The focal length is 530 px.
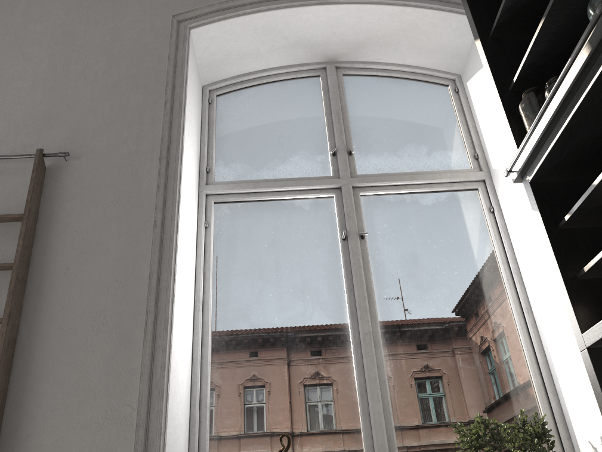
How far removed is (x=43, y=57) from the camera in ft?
10.1

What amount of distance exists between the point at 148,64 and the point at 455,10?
1910 mm

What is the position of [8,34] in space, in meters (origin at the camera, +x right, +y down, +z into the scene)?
(-1.76, -1.15, 3.19)

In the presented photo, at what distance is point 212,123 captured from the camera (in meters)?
3.49

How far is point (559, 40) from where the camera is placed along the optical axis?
86.7 inches

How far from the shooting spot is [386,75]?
3741mm

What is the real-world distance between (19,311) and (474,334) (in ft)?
7.18

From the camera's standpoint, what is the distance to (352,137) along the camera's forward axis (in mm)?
3456

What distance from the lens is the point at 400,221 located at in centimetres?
313

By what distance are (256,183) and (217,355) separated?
107 cm

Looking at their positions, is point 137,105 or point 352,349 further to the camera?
point 137,105

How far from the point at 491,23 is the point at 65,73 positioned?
91.9 inches

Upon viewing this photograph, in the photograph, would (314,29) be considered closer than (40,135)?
No

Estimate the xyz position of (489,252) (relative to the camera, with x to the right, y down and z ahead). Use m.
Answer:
(1.08, 0.15, 3.03)

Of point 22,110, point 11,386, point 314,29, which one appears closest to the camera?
point 11,386

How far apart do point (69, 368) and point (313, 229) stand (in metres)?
1.50

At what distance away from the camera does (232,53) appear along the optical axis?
11.5 ft

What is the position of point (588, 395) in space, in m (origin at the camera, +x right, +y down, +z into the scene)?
(1.26, 0.74, 2.31)

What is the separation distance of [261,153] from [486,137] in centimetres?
141

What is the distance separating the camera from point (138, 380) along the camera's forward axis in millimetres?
2136

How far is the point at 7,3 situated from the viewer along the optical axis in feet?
11.0

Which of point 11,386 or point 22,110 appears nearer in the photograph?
point 11,386

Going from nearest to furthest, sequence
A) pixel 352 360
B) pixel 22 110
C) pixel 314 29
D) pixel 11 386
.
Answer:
1. pixel 11 386
2. pixel 352 360
3. pixel 22 110
4. pixel 314 29
